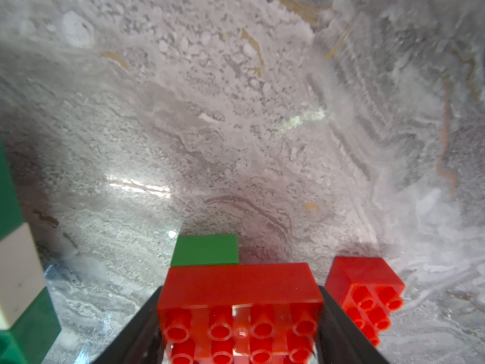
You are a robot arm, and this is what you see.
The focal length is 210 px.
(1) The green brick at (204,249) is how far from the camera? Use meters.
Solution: 0.104 m.
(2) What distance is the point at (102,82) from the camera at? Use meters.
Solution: 0.079 m.
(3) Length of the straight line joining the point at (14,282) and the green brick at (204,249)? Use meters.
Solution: 0.072 m.
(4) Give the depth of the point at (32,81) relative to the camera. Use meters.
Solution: 0.077 m.
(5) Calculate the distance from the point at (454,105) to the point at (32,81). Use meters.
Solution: 0.177 m.
